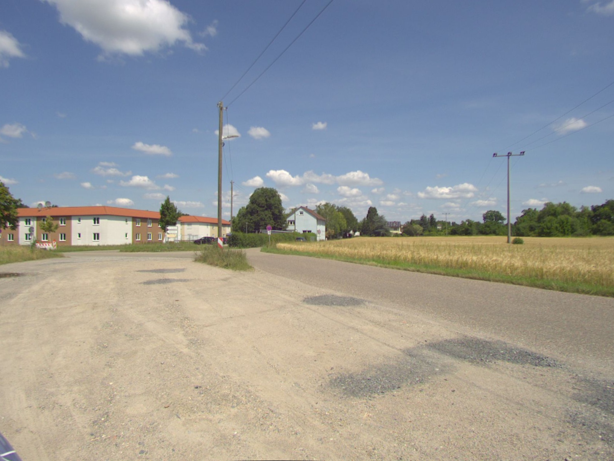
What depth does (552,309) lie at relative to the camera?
7028mm

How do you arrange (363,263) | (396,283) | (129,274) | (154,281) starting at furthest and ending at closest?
(363,263)
(129,274)
(154,281)
(396,283)

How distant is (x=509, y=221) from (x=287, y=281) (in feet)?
170

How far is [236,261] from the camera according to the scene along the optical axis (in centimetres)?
1712

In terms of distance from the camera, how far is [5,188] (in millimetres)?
49503

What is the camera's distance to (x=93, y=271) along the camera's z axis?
17.1 metres

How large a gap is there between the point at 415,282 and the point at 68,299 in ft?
29.8

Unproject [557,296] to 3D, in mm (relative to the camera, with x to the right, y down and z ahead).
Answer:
(5214, 1338, 8408)

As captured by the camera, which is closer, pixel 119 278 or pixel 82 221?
pixel 119 278

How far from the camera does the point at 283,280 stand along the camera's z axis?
40.7ft

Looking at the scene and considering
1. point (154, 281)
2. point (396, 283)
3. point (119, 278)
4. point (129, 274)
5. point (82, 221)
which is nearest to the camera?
point (396, 283)

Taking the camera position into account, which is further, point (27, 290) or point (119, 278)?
point (119, 278)

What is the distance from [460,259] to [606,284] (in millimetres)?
4636

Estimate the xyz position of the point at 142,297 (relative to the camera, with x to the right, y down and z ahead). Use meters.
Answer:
(-4.17, 1.64, 9.45)

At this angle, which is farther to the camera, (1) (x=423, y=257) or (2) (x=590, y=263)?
(1) (x=423, y=257)

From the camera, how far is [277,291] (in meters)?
9.95

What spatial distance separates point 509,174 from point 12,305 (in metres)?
59.3

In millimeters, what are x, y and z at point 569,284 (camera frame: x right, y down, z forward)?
(6506, 1300, 10023)

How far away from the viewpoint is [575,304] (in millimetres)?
7490

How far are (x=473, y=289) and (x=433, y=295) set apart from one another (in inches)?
51.3

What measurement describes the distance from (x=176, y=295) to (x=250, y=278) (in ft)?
12.4

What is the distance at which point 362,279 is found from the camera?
11.8 meters

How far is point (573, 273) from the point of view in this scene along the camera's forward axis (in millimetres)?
10994
